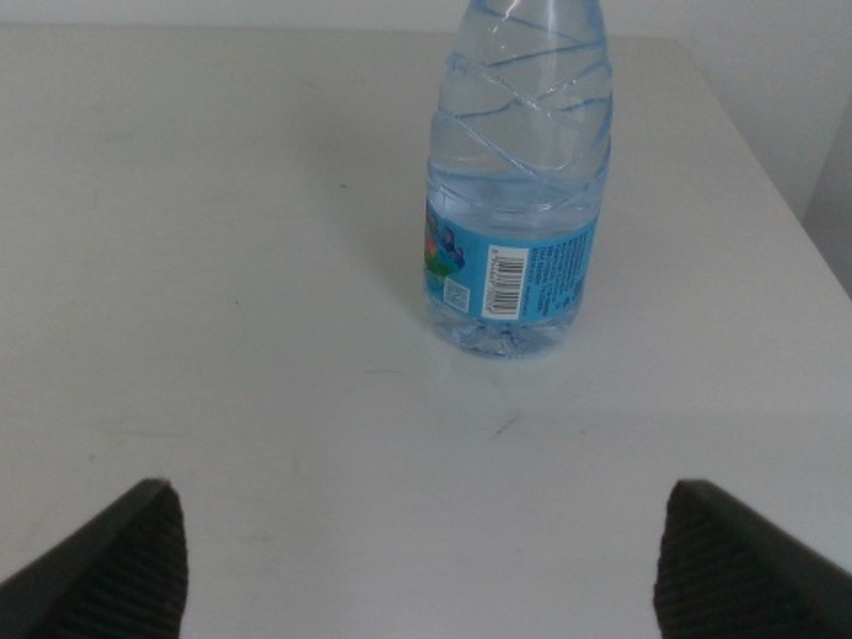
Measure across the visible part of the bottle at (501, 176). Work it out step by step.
Physical span ≈ 6.0 cm
Opposite edges: (428, 173), (603, 181)
Span in the image = √((603 − 428)² + (181 − 173)²) = 175 px
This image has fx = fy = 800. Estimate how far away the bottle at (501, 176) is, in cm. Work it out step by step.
Depth = focal length × physical span ÷ span in the image = 800 × 6.0 ÷ 175 = 27.4 cm
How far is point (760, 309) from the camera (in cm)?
34.6
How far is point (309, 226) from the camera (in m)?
0.388
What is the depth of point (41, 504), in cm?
26.3
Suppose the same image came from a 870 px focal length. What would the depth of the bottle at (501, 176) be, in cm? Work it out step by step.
Depth = focal length × physical span ÷ span in the image = 870 × 6.0 ÷ 175 = 29.8 cm
